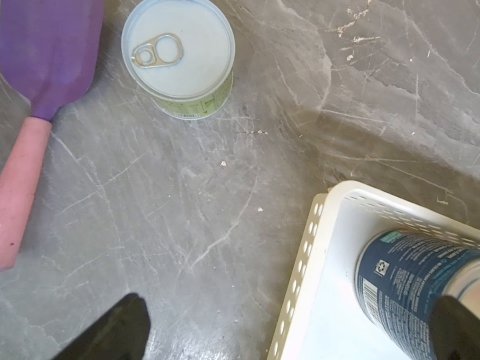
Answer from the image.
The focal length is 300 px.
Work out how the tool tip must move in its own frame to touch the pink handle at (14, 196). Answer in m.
0.19 m to the left, 0.04 m down, 0.11 m forward

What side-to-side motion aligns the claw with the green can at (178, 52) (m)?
0.07 m to the left

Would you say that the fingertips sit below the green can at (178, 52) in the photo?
yes

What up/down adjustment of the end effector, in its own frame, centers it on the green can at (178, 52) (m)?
0.05 m up

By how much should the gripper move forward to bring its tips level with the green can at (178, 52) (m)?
0.15 m

